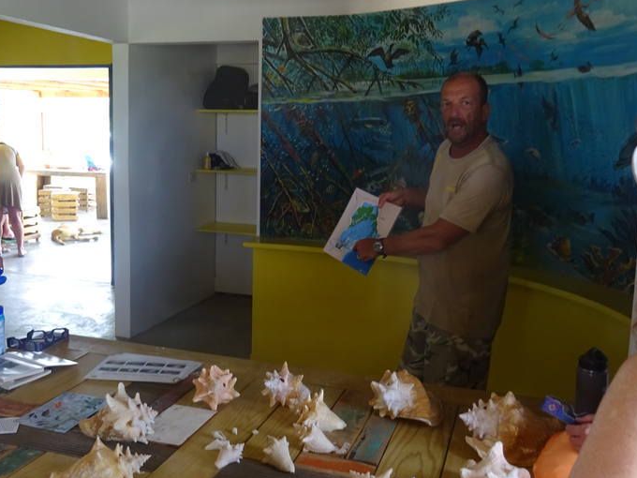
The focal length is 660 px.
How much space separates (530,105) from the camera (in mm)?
3457

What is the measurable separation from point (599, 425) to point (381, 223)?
2.38 m

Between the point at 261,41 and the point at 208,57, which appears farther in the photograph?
the point at 208,57

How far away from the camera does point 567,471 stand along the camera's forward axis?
1433mm

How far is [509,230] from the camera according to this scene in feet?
9.23

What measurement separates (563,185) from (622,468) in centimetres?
264

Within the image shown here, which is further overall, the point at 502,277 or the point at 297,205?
the point at 297,205

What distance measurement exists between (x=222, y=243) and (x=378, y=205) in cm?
353

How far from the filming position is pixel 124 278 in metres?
5.28

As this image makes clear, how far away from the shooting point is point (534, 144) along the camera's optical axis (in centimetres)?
347

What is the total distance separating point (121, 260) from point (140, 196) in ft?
1.76

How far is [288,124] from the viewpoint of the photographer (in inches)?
178

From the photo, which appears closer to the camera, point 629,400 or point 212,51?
point 629,400

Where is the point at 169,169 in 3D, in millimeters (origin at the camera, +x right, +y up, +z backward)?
(-1291, 603, -5641)

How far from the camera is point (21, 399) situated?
191cm

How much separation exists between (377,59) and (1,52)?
397 cm

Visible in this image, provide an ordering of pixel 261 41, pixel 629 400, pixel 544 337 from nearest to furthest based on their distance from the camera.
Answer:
pixel 629 400, pixel 544 337, pixel 261 41

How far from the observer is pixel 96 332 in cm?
543

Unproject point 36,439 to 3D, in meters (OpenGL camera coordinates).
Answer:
(-0.73, -0.52, -1.68)

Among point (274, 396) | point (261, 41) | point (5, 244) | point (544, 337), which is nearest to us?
point (274, 396)

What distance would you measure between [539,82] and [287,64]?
1747 millimetres

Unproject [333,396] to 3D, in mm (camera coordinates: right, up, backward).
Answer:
(42, -476, -2020)

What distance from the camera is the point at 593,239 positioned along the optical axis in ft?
10.5
